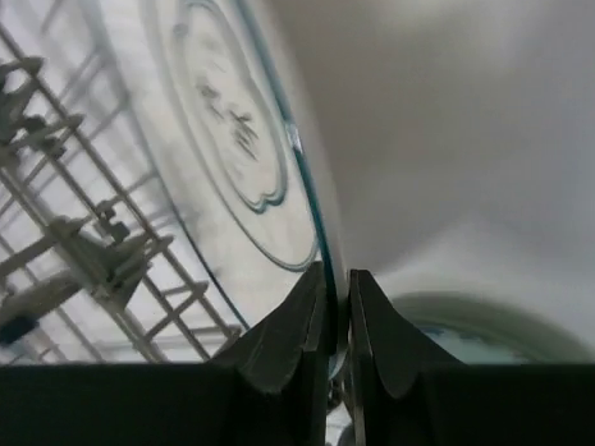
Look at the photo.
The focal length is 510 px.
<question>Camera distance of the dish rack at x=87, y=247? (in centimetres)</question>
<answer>22.3cm.</answer>
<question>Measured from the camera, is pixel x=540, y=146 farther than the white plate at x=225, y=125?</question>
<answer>No.</answer>
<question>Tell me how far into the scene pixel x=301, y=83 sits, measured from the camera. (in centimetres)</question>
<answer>19.7cm.</answer>
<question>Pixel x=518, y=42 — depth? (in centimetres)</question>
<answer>13.9cm.</answer>
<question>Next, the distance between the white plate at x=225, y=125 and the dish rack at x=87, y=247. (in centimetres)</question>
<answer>7.9cm.</answer>
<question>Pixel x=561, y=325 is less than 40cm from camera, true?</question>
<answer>Yes.</answer>
